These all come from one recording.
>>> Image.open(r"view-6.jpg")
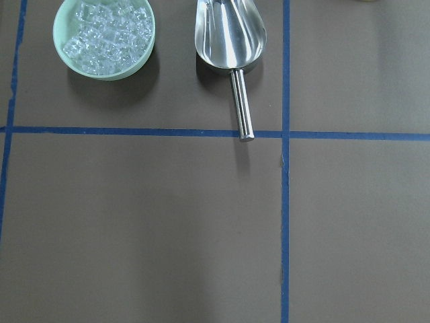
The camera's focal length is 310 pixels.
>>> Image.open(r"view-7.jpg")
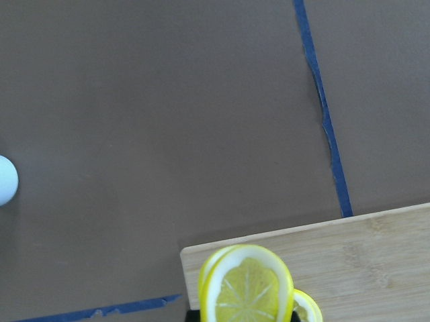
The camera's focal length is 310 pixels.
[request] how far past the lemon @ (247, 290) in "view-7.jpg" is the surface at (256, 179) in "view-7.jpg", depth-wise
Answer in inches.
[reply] About 6.9 inches.
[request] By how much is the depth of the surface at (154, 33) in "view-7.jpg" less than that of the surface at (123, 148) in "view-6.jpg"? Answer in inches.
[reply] 4.4 inches.
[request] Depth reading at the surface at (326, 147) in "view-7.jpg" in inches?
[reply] About 12.0 inches.
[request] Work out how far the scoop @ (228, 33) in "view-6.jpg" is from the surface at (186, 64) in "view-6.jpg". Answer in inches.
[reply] About 2.9 inches.
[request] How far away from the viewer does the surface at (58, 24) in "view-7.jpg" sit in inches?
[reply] About 13.6 inches.
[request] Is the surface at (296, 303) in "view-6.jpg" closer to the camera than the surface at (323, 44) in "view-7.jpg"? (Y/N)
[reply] N.
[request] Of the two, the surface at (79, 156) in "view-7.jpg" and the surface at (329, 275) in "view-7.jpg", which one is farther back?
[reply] The surface at (79, 156) in "view-7.jpg".
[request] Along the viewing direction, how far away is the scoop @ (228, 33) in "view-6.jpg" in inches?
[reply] About 16.9 inches.
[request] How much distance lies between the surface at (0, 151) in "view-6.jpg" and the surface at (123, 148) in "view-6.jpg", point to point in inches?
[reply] About 7.2 inches.
